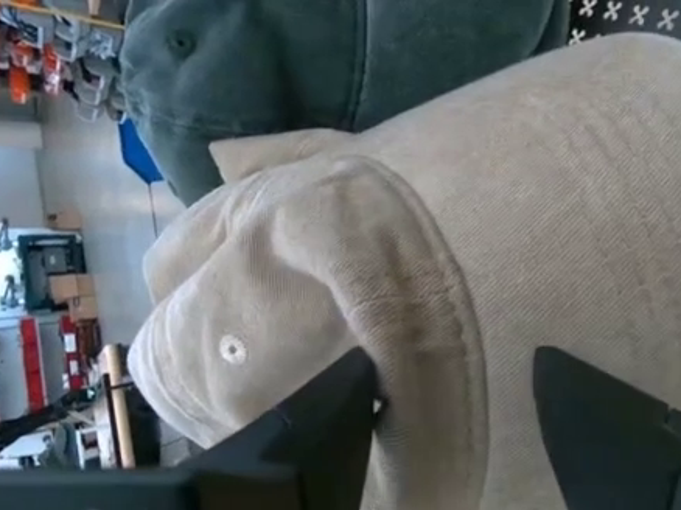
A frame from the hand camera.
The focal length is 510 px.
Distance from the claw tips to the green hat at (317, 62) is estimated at 15.1 cm.
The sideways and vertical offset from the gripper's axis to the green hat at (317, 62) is 4.9 cm left and 7.0 cm up.
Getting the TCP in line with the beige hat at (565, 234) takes 2.2 cm right and 2.9 cm up.
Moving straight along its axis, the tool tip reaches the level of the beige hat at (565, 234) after 0.8 cm.
